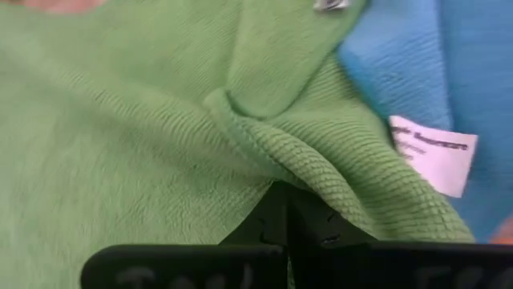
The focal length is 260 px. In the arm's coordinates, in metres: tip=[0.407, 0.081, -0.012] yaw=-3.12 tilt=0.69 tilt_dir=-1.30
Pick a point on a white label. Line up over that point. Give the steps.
White label: pixel (433, 152)
Where the gripper would land: (283, 190)
Error right in the image ≈ 0.056 m
Error up in the image ≈ 0.011 m
Image right, in the arm's axes = (cos(yaw), sin(yaw)) = (cos(-3.12), sin(-3.12)) = (-1.000, -0.022)
Image up, in the arm's axes = (-sin(yaw), cos(yaw)) = (0.022, -1.000)
Move = error right × image right + error up × image up = 0.056 × (-1.000, -0.022) + 0.011 × (0.022, -1.000) = (-0.056, -0.012) m
Goal = tip + move = (0.407, 0.081) + (-0.056, -0.012) = (0.351, 0.069) m
Distance to move = √((-0.056)² + (-0.012)²) = 0.057 m
Lined up before moving (within 0.02 m)? 0.057 ≥ 0.02, so no
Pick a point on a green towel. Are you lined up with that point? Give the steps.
Green towel: pixel (268, 164)
Where the gripper would land: (283, 190)
Error right in the image ≈ -0.004 m
Error up in the image ≈ 0.008 m
Image right, in the arm's axes = (cos(yaw), sin(yaw)) = (cos(-3.12), sin(-3.12)) = (-1.000, -0.022)
Image up, in the arm's axes = (-sin(yaw), cos(yaw)) = (0.022, -1.000)
Move = error right × image right + error up × image up = -0.004 × (-1.000, -0.022) + 0.008 × (0.022, -1.000) = (0.004, -0.008) m
Goal = tip + move = (0.407, 0.081) + (0.004, -0.008) = (0.411, 0.073) m
Distance to move = √(0.004² + (-0.008)²) = 0.009 m
Lined up (within 0.02 m)? 0.009 < 0.02, so yes
